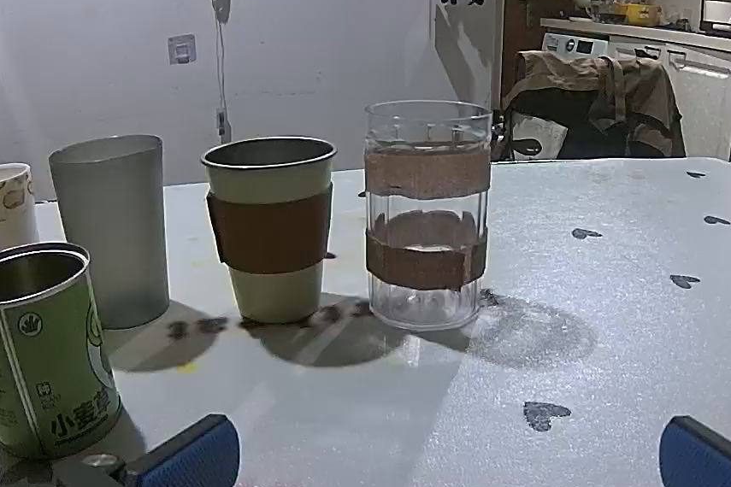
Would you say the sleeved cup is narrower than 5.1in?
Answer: yep
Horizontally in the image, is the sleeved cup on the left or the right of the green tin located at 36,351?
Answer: right
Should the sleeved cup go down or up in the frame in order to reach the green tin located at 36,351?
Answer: down
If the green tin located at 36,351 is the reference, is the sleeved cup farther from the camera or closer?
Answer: farther
